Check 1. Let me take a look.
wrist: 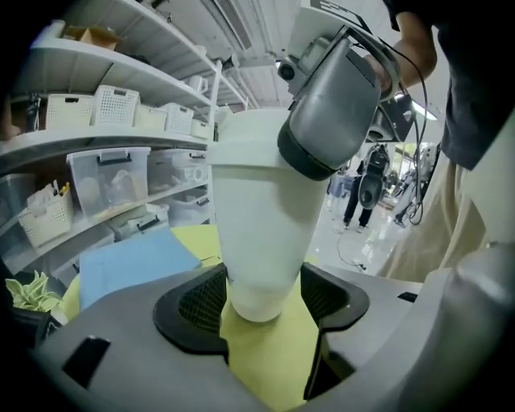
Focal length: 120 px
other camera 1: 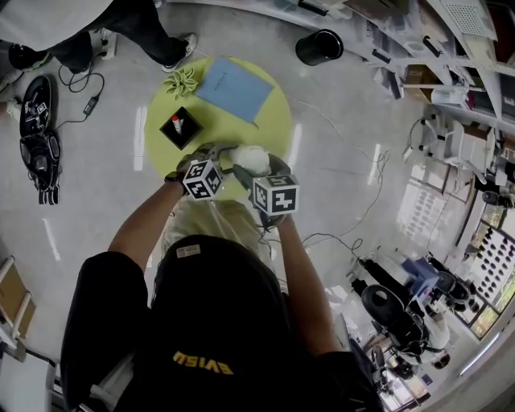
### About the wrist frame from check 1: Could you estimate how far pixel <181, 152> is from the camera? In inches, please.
31.2 inches

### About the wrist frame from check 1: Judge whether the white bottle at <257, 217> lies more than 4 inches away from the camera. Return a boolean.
false

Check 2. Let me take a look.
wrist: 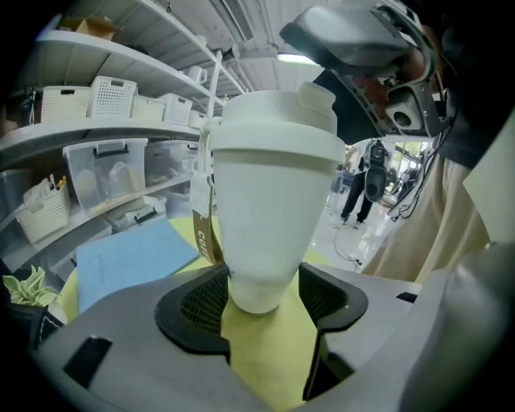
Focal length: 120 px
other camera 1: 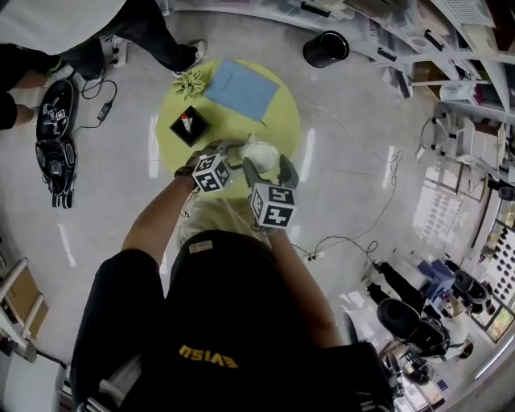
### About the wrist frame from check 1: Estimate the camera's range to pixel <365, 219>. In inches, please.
66.3 inches

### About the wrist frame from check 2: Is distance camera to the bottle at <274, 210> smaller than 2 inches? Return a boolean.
false

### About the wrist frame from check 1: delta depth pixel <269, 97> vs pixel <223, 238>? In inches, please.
110.2 inches

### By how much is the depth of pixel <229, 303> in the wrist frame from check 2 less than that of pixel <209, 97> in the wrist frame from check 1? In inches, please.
34.2 inches

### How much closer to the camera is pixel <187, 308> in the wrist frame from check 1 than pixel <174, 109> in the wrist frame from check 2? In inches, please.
23.3 inches

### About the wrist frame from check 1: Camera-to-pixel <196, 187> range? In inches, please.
48.2 inches

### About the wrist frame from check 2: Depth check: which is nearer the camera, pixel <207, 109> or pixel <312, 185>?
pixel <312, 185>

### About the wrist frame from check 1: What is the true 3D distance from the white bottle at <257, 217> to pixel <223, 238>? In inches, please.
1.5 inches

